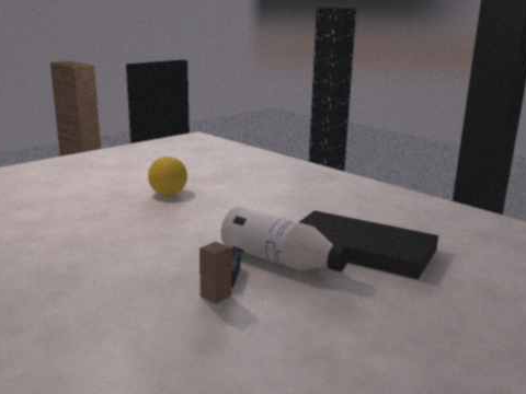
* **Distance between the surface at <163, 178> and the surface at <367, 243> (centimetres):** 35.6 cm
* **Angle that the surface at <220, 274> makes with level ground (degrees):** 90 deg
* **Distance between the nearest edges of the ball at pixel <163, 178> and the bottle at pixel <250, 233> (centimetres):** 19.4 cm
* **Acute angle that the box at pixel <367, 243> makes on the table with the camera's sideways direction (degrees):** 28 deg
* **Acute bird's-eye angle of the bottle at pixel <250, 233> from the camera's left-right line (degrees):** 35 deg
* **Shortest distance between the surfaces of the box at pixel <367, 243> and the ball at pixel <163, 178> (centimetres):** 22.9 cm
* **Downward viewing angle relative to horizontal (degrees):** 19 deg
